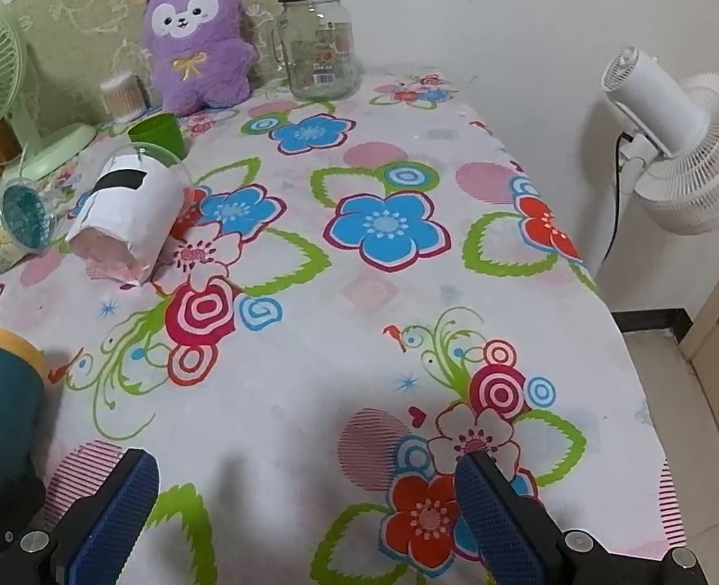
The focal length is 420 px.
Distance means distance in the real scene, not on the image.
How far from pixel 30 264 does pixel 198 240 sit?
18.0 centimetres

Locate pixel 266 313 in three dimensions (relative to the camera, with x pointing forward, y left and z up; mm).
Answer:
(222, 51, -11)

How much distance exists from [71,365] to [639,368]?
129.9cm

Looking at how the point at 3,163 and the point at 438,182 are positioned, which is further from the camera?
the point at 3,163

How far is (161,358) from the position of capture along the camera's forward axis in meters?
0.205

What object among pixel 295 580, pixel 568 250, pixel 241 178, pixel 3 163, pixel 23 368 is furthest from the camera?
pixel 3 163

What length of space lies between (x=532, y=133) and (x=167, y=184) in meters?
0.618

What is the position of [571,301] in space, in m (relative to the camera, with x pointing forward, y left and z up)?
(0.219, -0.124, -0.002)

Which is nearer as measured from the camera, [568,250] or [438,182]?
[568,250]

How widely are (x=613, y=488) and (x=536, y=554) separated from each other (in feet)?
0.376

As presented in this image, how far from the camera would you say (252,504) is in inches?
5.90

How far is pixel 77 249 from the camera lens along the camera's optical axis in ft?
0.736

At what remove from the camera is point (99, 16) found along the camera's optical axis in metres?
0.429

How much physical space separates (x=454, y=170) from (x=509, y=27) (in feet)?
1.312

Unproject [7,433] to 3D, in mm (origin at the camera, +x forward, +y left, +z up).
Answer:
(136, 167, -63)

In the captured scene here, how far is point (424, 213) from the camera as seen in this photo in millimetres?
281

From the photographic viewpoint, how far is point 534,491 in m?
0.148

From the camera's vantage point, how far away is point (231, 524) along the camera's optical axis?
0.472ft

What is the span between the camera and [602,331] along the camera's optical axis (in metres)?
0.204

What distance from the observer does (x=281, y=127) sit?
0.406m

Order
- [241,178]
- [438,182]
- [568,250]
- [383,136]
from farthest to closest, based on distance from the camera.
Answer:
[383,136] > [241,178] > [438,182] > [568,250]

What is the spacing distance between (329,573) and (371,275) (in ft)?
0.523

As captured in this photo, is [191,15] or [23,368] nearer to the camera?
[23,368]
